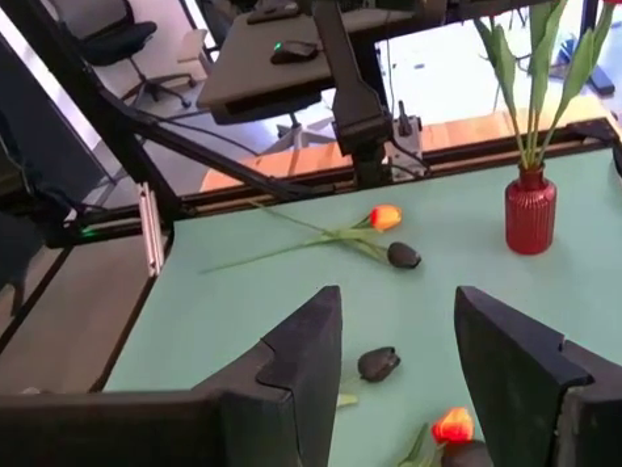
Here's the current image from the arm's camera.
Does a band rising from the image's bottom edge touch the red vase located at 530,192 before it touches the orange flower located at 454,426? No.
Sorting detections by x descending, would the red vase located at 530,192 come after or before an object sitting exactly at the image centre? Before.
To get rid of the red vase located at 530,192 with a single half-width crop, which side should I cut away, left or right? Right.
